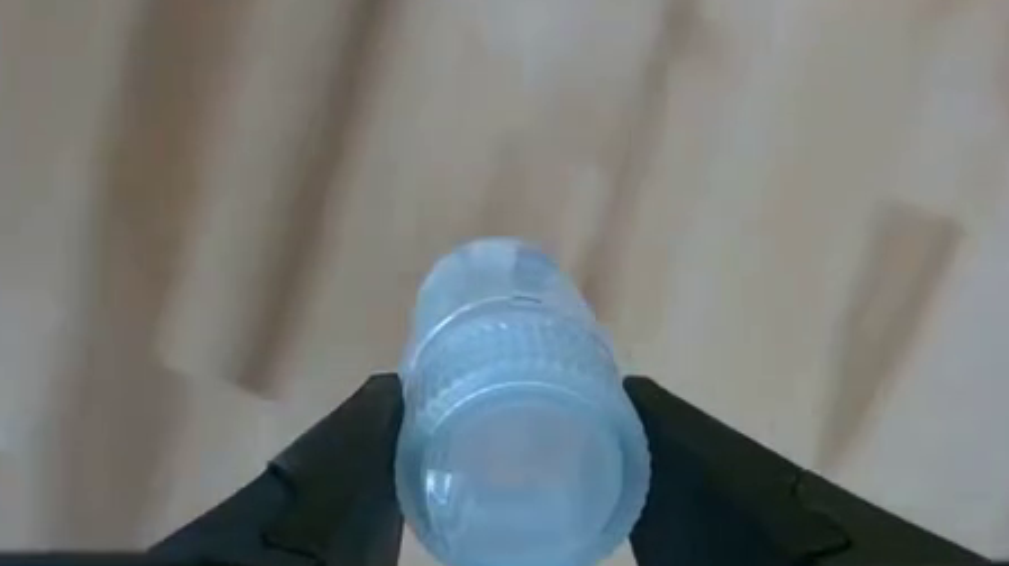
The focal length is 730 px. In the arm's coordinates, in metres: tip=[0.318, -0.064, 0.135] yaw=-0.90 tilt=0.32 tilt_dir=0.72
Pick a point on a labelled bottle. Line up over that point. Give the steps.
Labelled bottle: pixel (524, 463)
Spot straight below the gripper: (523, 413)
Error right in the picture ≈ -0.001 m
Error up in the picture ≈ -0.002 m
Picture right, in the arm's axes = (cos(yaw), sin(yaw)) = (cos(-0.90), sin(-0.90)) = (0.622, -0.783)
Picture up, in the arm's axes = (-sin(yaw), cos(yaw)) = (0.783, 0.622)
Move = error right × picture right + error up × picture up = -0.001 × (0.622, -0.783) + (-0.002) × (0.783, 0.622) = (-0.002, 0.000) m
Goal = tip + move = (0.318, -0.064) + (-0.002, 0.000) = (0.316, -0.064) m
Distance to move = √((-0.002)² + 0.000²) = 0.002 m
Lined up before the move (within 0.02 m)? 0.002 < 0.02, so yes
